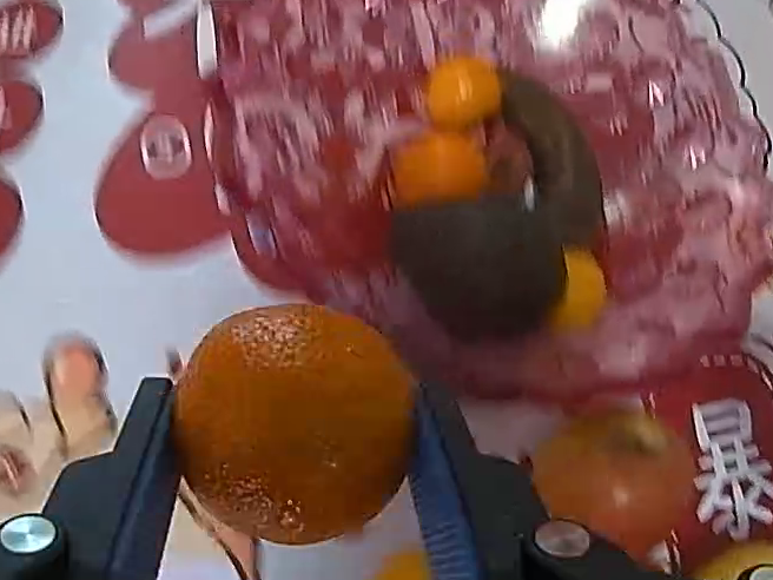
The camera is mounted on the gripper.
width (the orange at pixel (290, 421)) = 0.036 m
